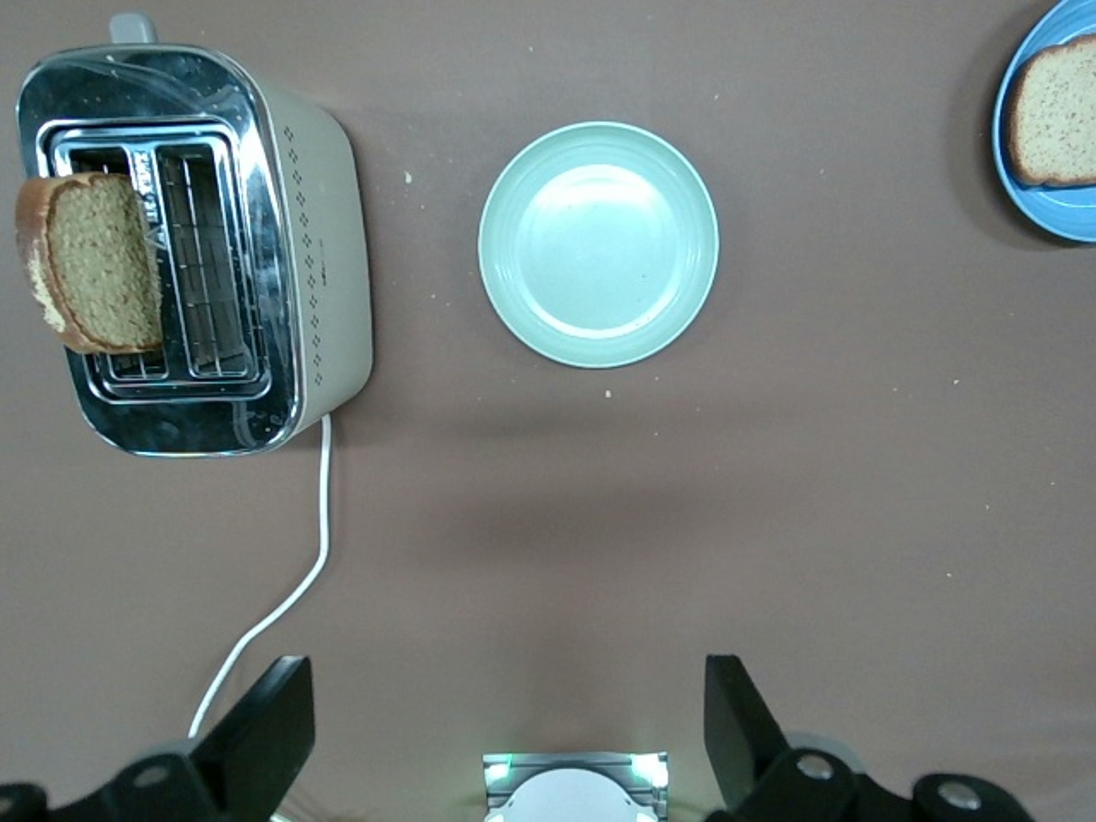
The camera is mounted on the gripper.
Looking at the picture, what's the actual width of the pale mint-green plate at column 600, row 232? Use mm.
Around 198 mm
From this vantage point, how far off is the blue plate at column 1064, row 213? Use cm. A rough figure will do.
Around 55 cm
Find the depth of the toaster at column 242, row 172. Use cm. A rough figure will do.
Around 39 cm
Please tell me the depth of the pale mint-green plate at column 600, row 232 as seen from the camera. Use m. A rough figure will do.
Around 0.56 m
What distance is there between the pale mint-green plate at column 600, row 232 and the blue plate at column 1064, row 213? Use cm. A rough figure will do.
Around 39 cm
